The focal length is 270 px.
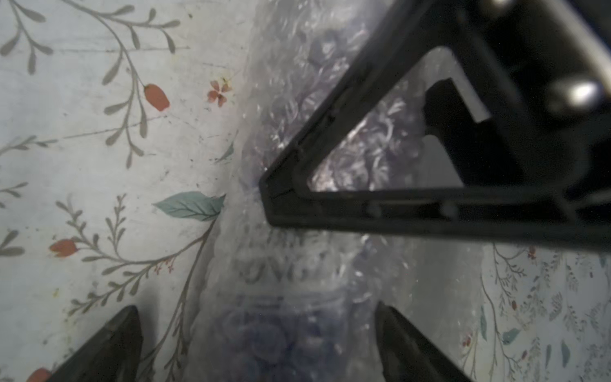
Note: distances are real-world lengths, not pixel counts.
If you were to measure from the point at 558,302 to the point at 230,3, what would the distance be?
40.1 cm

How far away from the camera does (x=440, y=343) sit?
8.82 inches

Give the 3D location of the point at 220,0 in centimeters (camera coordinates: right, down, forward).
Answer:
(-3.8, -7.9, 11.1)

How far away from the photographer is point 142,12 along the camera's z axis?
0.095 m

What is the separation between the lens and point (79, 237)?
3.59 inches

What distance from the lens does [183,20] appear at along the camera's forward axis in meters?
0.103

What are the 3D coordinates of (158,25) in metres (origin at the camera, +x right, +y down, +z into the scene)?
(-0.059, -0.062, 0.098)

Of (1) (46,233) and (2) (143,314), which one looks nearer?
(1) (46,233)

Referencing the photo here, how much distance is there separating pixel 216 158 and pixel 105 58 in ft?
0.181

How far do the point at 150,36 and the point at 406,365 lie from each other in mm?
134

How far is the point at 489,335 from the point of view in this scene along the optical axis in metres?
0.262

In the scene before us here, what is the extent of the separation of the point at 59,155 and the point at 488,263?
0.294 m

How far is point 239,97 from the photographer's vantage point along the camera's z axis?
0.395 ft

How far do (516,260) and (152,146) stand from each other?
30.9 centimetres

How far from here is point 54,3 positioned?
79 mm

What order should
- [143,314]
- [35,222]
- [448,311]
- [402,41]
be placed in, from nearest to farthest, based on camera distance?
[402,41] → [35,222] → [143,314] → [448,311]

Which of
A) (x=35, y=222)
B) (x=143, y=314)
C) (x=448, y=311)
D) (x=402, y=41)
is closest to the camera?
(x=402, y=41)

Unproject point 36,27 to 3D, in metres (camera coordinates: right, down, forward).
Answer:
(-0.092, -0.052, 0.077)

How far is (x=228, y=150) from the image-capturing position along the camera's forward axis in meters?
0.120

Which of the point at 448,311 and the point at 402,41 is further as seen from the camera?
the point at 448,311

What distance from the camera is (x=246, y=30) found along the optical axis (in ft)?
0.389

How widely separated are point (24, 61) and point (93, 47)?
0.071ft
